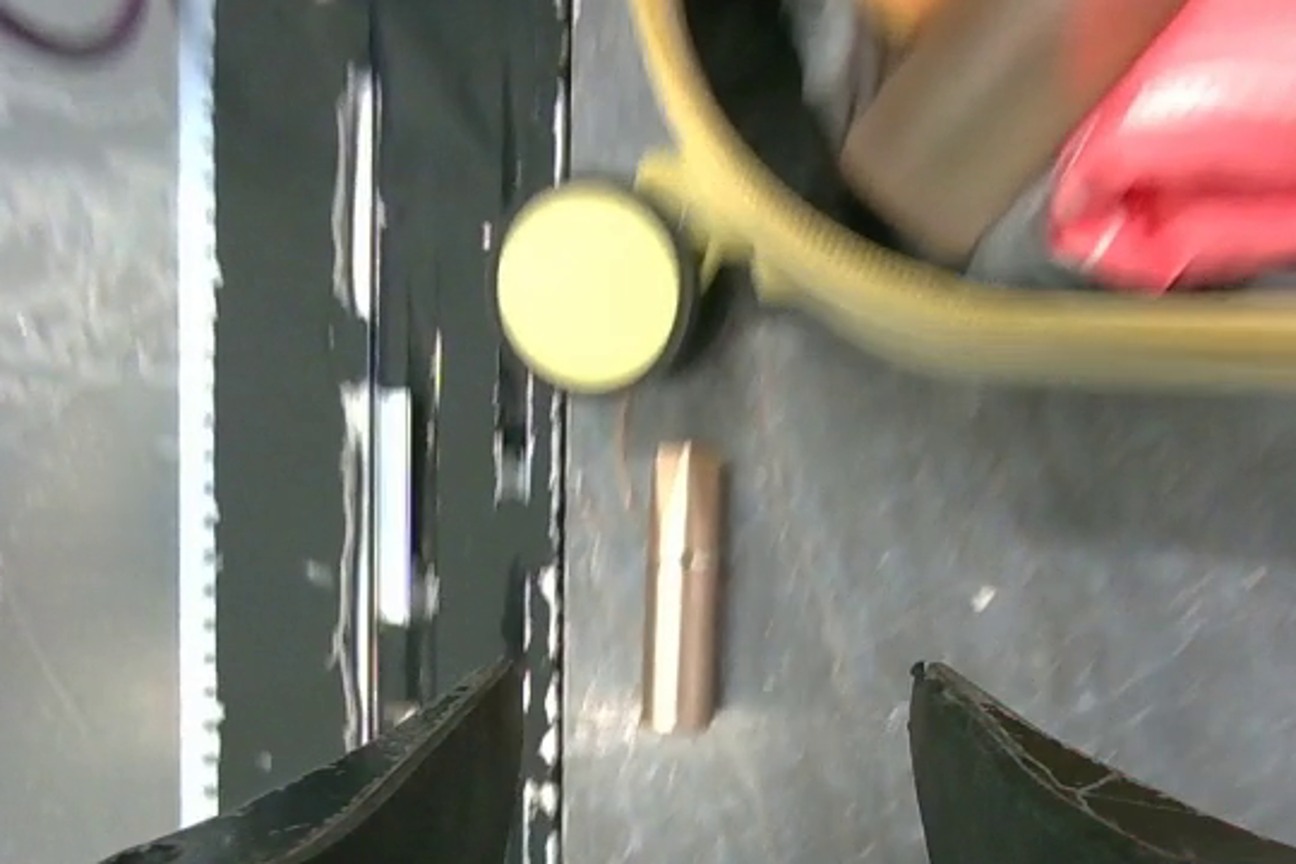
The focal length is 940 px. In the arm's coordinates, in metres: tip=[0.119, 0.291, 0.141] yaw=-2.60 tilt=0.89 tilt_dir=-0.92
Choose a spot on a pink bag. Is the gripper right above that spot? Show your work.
Pink bag: pixel (1292, 123)
Going straight down, the gripper lands at: (773, 622)
Offset right in the image: about 0.096 m
Offset up in the image: about 0.092 m
Image right, in the arm's axes = (cos(yaw), sin(yaw)) = (cos(-2.60), sin(-2.60)) = (-0.857, -0.516)
Image up, in the arm's axes = (-sin(yaw), cos(yaw)) = (0.516, -0.857)
Move = offset right * image right + offset up * image up = 0.096 * (-0.857, -0.516) + 0.092 * (0.516, -0.857) = (-0.035, -0.128) m
New position = tip + move = (0.119, 0.291) + (-0.035, -0.128) = (0.084, 0.163) m
Distance to move = sqrt((-0.035)^2 + (-0.128)^2) = 0.133 m
Lined up (within 0.02 m)? 0.133 >= 0.02, so no
